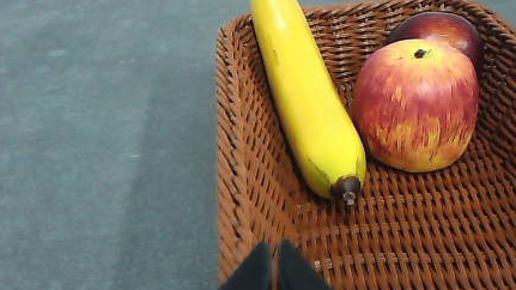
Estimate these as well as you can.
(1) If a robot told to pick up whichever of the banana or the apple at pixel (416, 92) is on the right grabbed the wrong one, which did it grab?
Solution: the banana
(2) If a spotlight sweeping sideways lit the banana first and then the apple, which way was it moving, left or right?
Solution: right
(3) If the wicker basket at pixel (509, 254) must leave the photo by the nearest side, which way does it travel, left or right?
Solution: right
